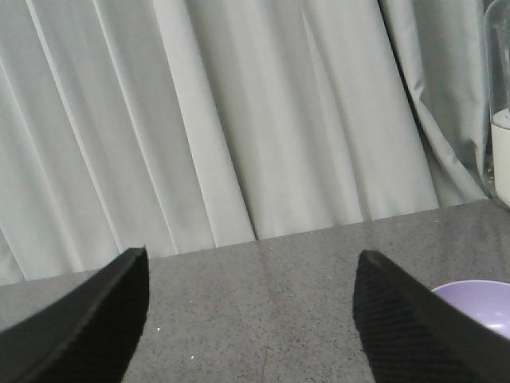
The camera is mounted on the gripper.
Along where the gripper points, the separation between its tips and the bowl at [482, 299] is 27 centimeters.
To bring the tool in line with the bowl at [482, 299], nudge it right.
